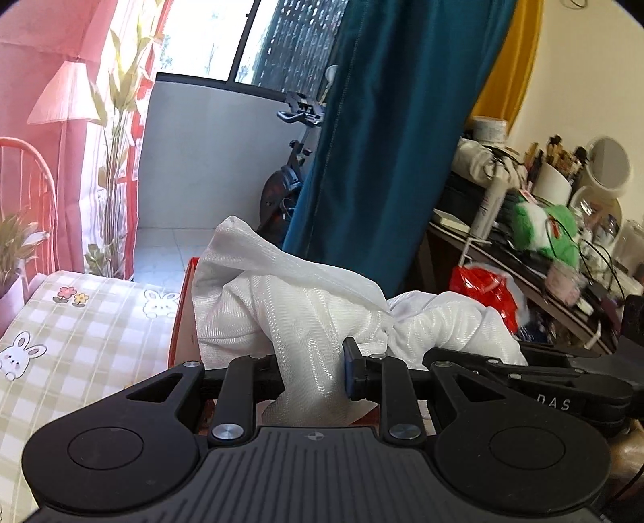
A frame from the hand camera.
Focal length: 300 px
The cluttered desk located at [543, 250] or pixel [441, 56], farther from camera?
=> Probably the cluttered desk located at [543, 250].
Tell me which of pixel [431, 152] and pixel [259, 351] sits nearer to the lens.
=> The closer one is pixel [259, 351].
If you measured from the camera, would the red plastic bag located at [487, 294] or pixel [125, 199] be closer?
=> The red plastic bag located at [487, 294] is in front.
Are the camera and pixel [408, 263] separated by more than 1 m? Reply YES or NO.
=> NO.
